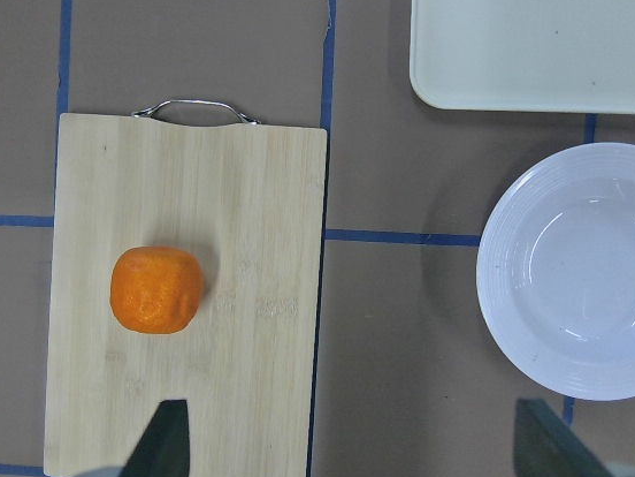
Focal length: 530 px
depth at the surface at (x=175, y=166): 48 cm
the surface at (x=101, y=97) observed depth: 48 cm
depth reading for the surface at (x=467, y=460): 51 cm
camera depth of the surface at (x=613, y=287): 49 cm
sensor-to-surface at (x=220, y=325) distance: 49 cm
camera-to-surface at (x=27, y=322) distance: 49 cm
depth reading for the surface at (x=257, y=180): 48 cm
